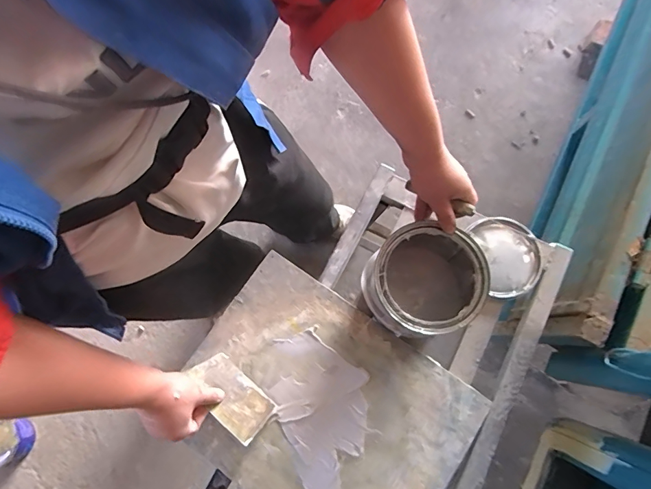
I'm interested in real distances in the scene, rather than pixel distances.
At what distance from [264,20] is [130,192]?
0.179 metres

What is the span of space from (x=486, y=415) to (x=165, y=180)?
0.592 meters

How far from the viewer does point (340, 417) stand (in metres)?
0.660

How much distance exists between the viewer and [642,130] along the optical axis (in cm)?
87.6

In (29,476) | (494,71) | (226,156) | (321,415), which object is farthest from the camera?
(494,71)

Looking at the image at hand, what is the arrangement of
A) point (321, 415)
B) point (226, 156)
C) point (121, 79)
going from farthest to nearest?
point (321, 415) > point (226, 156) > point (121, 79)

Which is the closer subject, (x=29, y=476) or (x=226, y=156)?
(x=226, y=156)

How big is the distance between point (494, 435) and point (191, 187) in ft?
1.941

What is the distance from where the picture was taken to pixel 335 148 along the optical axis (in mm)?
1555

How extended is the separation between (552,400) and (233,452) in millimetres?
1117

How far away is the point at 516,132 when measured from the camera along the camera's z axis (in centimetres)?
158.7

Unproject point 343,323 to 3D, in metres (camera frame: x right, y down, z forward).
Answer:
(0.029, 0.131, 0.697)

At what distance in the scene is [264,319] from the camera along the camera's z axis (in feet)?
2.300

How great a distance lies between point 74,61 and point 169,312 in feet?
2.267

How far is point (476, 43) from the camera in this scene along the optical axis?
166.0 cm

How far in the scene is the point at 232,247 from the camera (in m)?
1.075

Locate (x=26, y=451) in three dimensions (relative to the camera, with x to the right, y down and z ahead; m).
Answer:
(-0.946, 0.655, 1.321)

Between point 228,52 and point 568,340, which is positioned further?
point 568,340

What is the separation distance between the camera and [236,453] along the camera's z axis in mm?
653

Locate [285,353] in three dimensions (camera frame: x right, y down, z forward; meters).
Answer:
(-0.066, 0.179, 0.687)

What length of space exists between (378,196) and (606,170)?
0.619m

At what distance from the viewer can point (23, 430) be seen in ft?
4.209

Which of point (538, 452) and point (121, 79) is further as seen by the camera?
point (538, 452)
